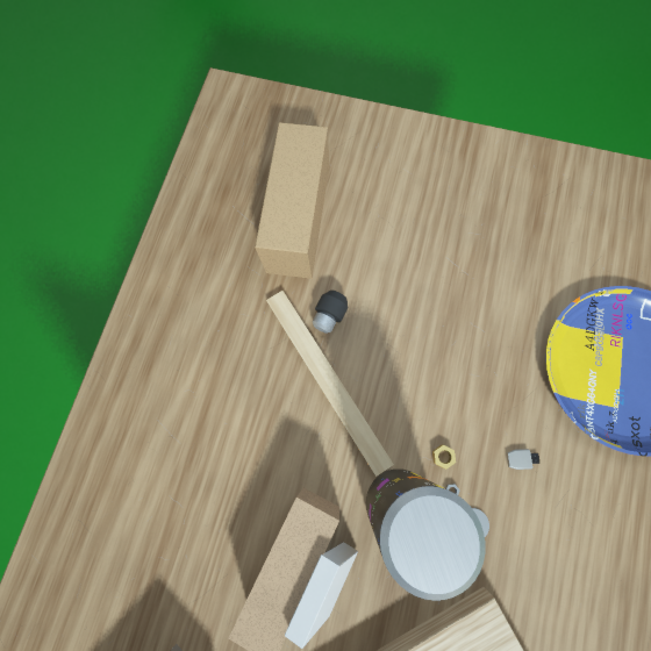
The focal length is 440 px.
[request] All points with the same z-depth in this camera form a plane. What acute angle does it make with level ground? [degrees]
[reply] 14°
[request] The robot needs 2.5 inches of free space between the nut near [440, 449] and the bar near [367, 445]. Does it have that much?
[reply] nope
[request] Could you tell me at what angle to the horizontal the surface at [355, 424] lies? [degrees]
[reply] 1°
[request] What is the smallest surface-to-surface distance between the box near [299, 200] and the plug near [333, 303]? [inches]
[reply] 0.9 inches
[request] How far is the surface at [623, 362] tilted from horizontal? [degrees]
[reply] 0°
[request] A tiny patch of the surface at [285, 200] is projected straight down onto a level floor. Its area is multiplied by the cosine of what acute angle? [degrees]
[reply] 0°
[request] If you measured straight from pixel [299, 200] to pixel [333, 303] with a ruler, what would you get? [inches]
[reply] 3.5 inches
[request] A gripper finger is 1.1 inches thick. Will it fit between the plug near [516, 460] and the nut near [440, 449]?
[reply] yep
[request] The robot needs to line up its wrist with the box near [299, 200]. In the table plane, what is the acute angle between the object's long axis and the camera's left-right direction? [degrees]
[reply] 82°
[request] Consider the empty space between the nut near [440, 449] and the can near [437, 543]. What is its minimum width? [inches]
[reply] 0.6 inches
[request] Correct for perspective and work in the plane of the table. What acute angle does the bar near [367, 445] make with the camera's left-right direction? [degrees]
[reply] 58°
